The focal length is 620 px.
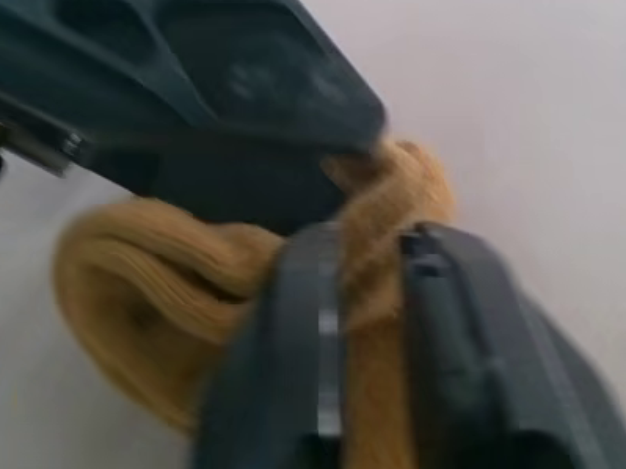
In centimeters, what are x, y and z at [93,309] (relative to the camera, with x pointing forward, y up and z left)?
(10.1, -1.2, 3.6)

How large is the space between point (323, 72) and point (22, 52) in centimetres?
4.1

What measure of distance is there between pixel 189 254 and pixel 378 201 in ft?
0.103

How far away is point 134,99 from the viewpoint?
0.070 meters

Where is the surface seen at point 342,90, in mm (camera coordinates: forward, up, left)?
(91, 22, -5)

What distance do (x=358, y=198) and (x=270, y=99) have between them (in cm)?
2.5

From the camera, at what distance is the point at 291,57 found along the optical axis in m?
0.083

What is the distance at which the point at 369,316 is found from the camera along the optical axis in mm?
97

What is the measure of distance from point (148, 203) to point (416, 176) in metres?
0.043

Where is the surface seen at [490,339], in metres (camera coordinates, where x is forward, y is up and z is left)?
(0.065, -0.011, -0.018)

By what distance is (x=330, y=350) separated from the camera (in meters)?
0.065

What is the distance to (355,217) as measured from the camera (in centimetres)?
9.7

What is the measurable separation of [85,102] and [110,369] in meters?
0.050

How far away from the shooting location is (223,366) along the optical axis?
0.221 ft

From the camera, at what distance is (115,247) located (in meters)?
0.091

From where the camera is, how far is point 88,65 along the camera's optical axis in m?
0.068

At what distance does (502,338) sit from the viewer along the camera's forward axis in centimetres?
6.5

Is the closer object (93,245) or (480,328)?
(480,328)
